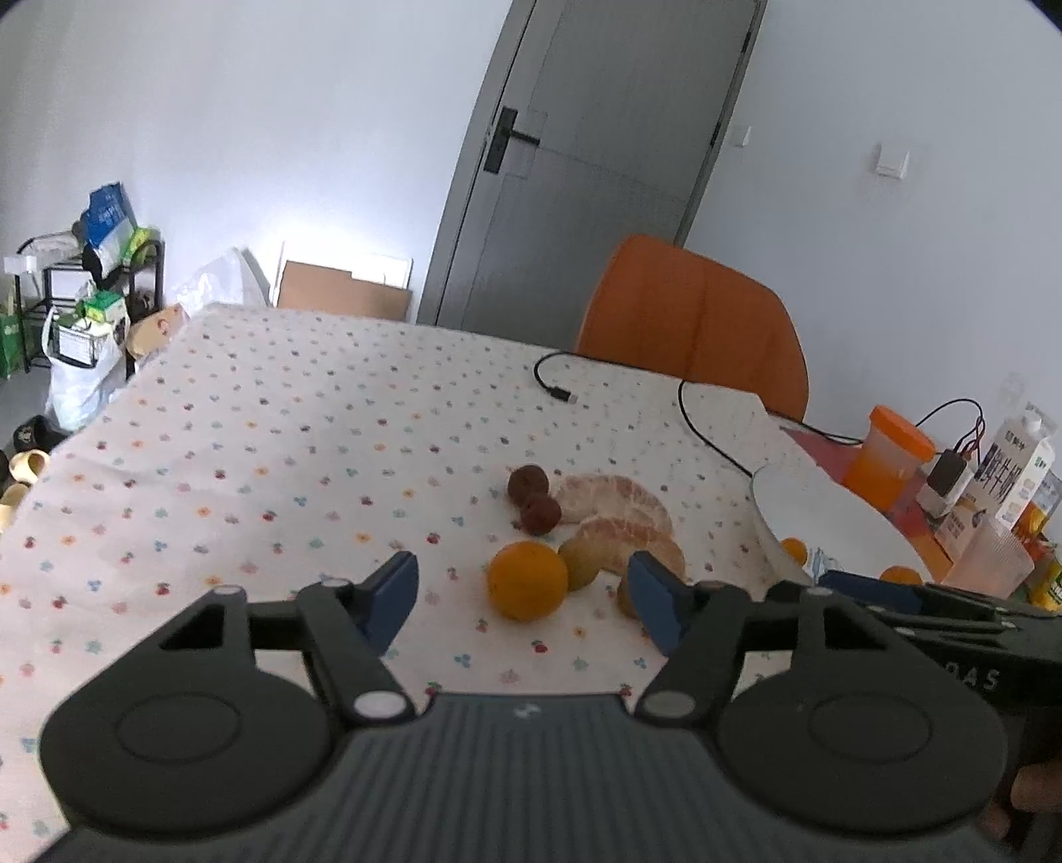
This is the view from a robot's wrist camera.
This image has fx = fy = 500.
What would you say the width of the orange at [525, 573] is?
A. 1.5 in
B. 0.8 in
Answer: A
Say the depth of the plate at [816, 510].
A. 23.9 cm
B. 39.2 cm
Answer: B
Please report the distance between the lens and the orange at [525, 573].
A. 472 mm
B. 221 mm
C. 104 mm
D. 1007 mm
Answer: B
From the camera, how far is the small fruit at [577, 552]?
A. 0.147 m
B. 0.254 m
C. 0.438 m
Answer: B
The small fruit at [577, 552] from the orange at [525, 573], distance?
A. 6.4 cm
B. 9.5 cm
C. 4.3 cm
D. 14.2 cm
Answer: C
